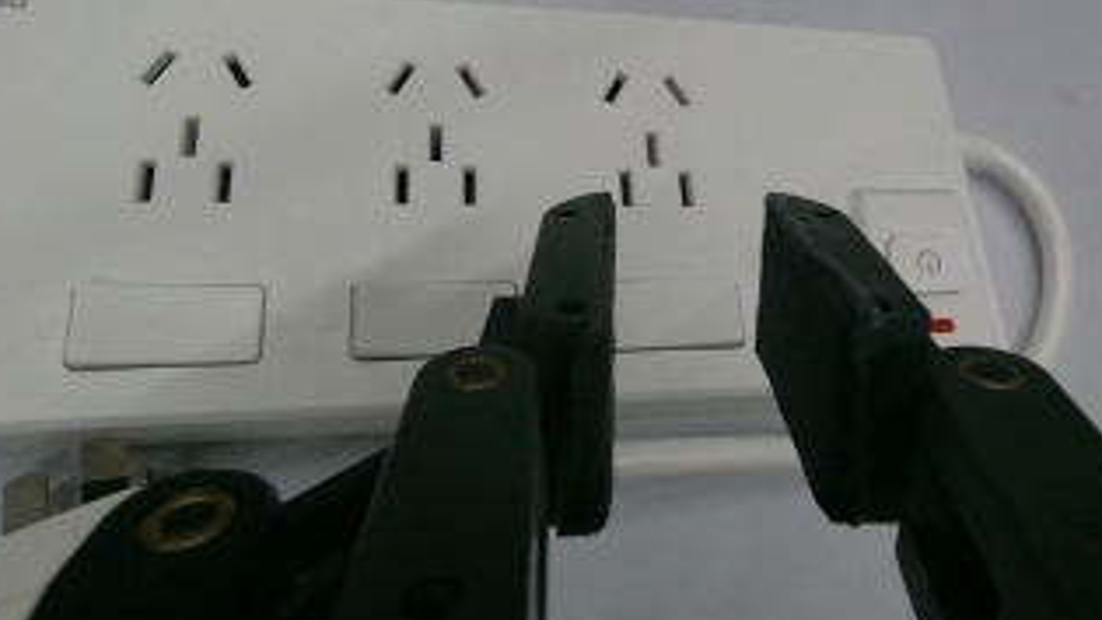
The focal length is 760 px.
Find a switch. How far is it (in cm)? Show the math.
Pixel: (138, 324)
Edge pixels: (164, 285), (164, 366)
Span in the image = 366 - 285 = 81 px
Actual span: about 1.4 cm
Depth = focal length * actual span / span in the image = 760 * 1.4 / 81 = 13.1 cm
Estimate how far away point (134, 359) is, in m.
0.123
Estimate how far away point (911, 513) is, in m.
0.081
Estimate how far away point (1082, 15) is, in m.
0.238
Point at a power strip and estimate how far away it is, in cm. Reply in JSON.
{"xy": [232, 180], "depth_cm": 13.7}
